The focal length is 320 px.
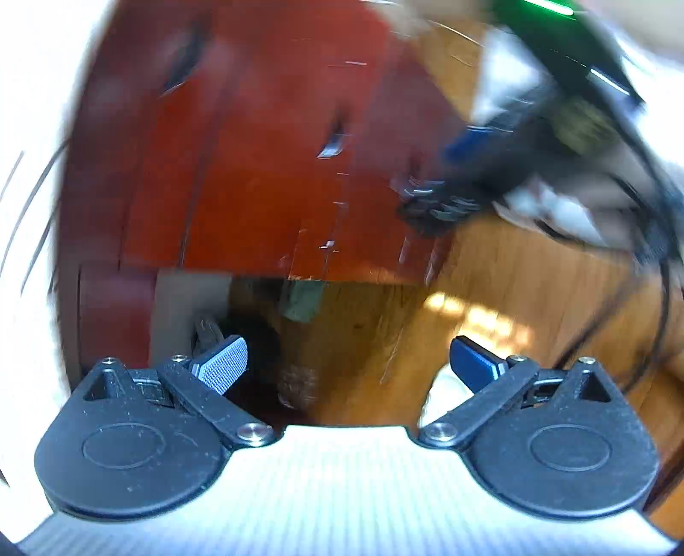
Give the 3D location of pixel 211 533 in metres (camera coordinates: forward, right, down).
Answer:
(0.036, -0.021, 0.040)

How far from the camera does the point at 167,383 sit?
3.23 inches

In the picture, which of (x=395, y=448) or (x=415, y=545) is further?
(x=395, y=448)

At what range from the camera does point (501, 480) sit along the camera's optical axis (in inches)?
1.80

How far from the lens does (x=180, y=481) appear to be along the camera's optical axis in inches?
1.75

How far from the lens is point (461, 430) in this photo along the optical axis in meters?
0.064

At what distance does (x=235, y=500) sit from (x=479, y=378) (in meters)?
0.097

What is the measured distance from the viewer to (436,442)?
61 mm

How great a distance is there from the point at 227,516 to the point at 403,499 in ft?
0.100

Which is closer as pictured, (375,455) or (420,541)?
(420,541)

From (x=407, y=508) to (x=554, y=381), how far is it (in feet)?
0.229

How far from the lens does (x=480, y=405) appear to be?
7.3cm

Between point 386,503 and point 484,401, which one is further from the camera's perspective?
point 484,401

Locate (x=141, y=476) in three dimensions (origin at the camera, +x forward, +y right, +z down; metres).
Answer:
(0.043, -0.038, 0.036)

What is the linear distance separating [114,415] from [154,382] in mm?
29

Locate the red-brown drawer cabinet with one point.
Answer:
(256, 171)

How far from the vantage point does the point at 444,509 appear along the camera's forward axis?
4.3cm

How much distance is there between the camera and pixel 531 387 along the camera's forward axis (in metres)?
0.085
